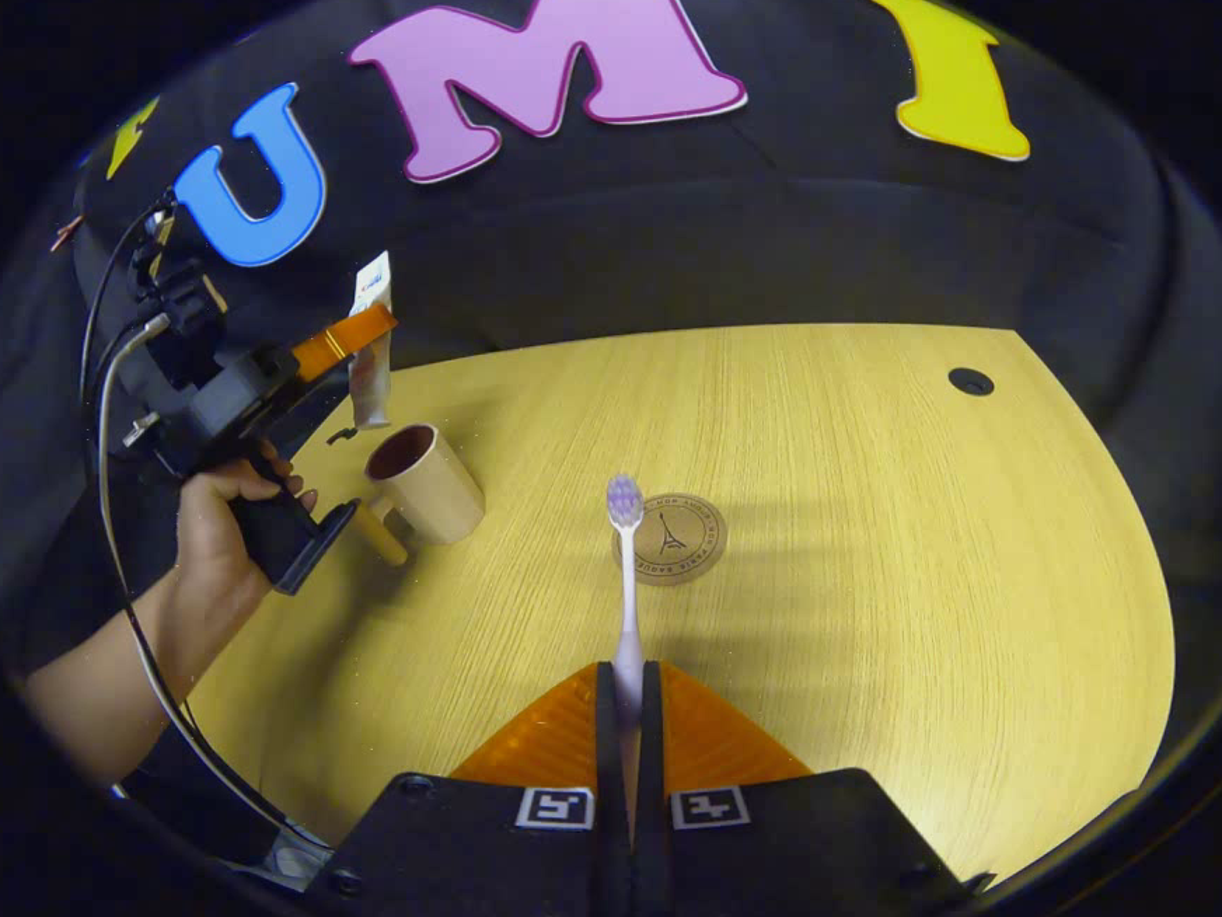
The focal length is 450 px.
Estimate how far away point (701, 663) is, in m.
0.266
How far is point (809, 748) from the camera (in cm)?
20.1
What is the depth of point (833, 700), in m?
0.219
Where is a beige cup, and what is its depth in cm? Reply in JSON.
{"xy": [418, 474], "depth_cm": 34.1}
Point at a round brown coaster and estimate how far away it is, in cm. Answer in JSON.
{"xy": [680, 537], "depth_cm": 34.5}
